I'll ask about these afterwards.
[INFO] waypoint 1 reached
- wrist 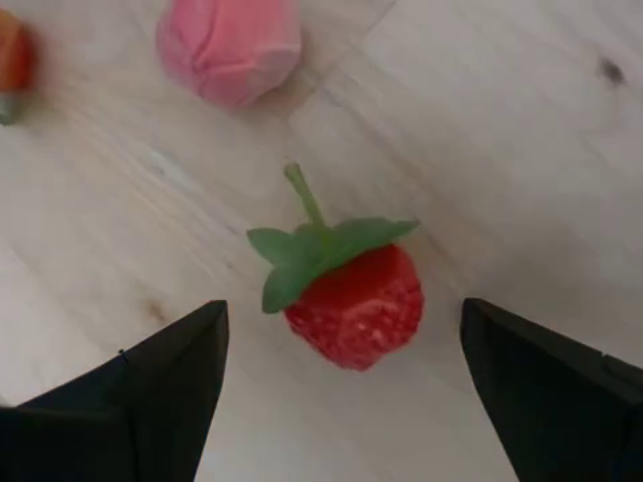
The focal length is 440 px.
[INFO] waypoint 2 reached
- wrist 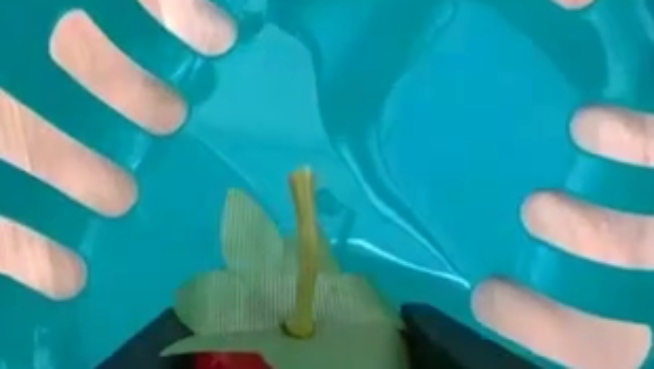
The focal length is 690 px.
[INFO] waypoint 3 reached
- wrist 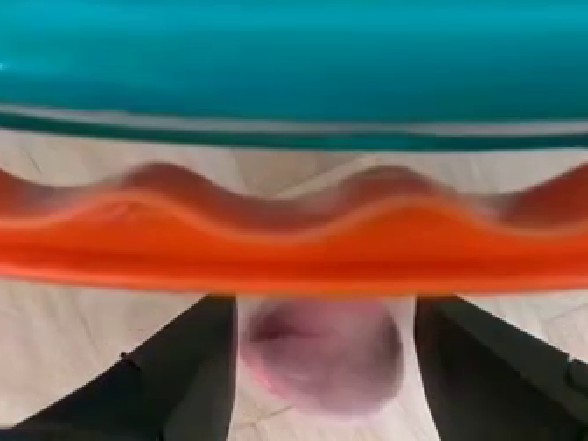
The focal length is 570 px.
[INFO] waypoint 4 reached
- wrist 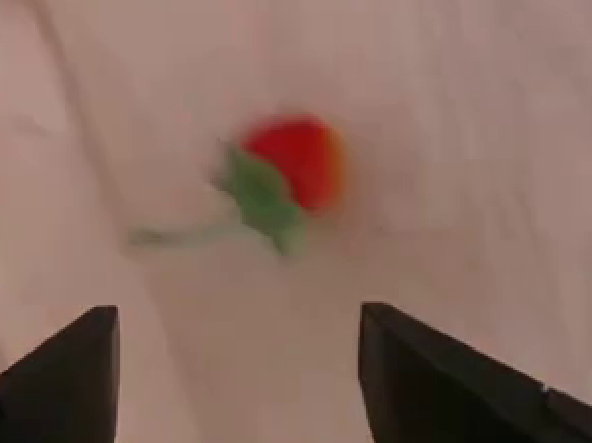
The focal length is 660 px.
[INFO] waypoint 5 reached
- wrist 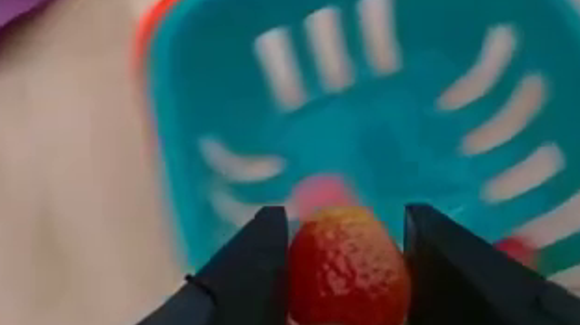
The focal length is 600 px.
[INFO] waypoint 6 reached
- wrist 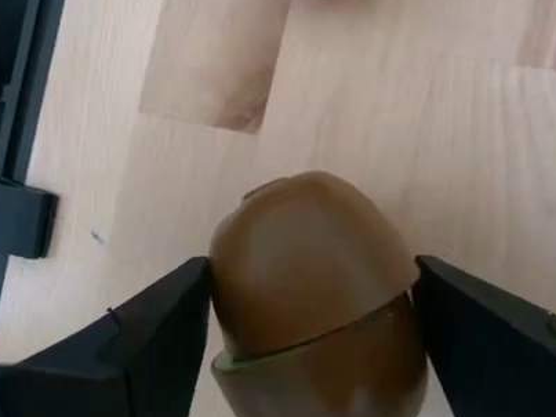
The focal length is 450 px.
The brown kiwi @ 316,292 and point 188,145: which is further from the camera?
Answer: point 188,145
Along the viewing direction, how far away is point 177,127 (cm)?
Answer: 15.0
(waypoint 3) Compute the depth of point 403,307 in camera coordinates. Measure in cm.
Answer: 13.0
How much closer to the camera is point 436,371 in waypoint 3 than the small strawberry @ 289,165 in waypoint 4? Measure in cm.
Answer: 5.8
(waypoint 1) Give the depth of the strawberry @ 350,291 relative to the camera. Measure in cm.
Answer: 9.6
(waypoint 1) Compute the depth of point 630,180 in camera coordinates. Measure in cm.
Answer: 9.9
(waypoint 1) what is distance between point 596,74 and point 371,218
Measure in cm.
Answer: 5.9
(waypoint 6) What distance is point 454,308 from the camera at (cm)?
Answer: 8.6
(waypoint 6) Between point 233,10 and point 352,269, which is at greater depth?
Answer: point 233,10
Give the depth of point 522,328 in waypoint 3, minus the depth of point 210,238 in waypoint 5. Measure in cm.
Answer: -9.2
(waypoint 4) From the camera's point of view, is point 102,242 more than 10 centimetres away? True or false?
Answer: True
